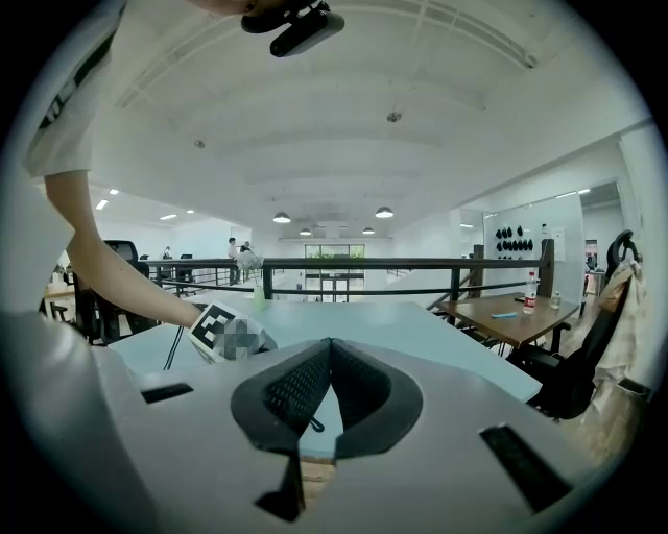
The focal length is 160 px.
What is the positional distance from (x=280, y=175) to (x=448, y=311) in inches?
196.15

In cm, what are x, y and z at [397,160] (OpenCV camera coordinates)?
(156.8, -263.0, 341.8)

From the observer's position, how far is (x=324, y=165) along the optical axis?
3.821 m

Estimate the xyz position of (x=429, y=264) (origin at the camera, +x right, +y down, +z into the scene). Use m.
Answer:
(0.680, 0.004, 1.038)

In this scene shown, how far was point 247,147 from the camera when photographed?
2.848 m

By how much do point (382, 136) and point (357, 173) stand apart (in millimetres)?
1526

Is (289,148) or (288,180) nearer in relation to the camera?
(289,148)

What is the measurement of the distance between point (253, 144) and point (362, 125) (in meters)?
2.384

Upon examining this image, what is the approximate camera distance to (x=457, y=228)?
3356 millimetres

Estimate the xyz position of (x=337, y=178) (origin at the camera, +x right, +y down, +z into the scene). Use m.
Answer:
(0.077, -2.605, 4.480)

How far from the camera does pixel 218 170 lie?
3338 mm

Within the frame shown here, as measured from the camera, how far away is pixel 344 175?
14.124 feet

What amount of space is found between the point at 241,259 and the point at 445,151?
4271mm

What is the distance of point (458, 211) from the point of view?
326.9 centimetres

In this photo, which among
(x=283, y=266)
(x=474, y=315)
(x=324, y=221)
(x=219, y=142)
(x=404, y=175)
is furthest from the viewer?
(x=324, y=221)

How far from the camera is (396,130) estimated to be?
2473 mm

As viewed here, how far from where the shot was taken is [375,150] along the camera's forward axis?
3.166 m

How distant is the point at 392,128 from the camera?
2.436m

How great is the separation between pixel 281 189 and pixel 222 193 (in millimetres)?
1985

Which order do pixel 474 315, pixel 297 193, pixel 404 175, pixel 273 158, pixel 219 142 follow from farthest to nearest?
pixel 297 193
pixel 404 175
pixel 273 158
pixel 219 142
pixel 474 315

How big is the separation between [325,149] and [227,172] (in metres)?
2.809

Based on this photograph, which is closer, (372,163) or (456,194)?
(456,194)

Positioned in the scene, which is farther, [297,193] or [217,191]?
[297,193]
